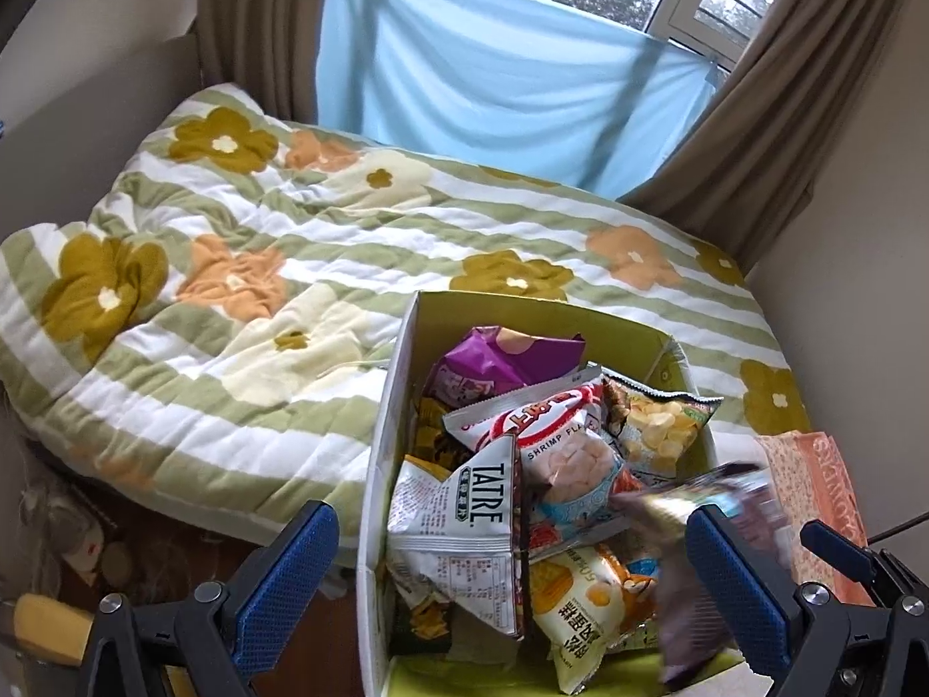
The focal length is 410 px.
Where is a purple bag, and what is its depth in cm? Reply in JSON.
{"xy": [497, 361], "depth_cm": 28.9}
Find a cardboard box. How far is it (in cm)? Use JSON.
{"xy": [415, 689], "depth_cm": 19.8}
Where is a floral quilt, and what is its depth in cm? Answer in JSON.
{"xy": [193, 343], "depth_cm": 53.3}
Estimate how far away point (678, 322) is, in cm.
95.9
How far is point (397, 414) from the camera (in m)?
0.29
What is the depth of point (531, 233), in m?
0.98
